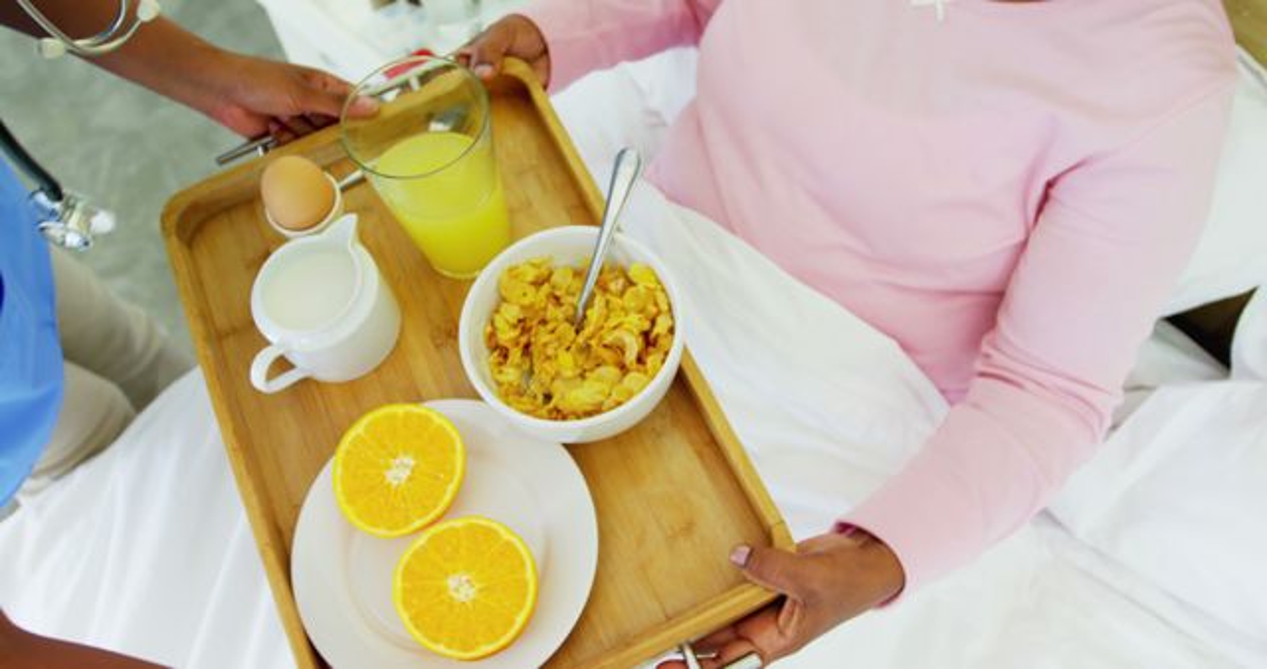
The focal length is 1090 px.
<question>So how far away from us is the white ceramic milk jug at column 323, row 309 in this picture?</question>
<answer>596 millimetres</answer>
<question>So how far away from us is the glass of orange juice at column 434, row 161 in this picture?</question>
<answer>650 millimetres</answer>
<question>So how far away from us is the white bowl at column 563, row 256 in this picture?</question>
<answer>617 millimetres</answer>
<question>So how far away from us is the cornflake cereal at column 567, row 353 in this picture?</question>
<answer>589 millimetres</answer>
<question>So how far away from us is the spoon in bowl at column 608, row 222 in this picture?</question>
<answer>598 millimetres</answer>
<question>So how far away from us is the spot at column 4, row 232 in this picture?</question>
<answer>704 millimetres</answer>
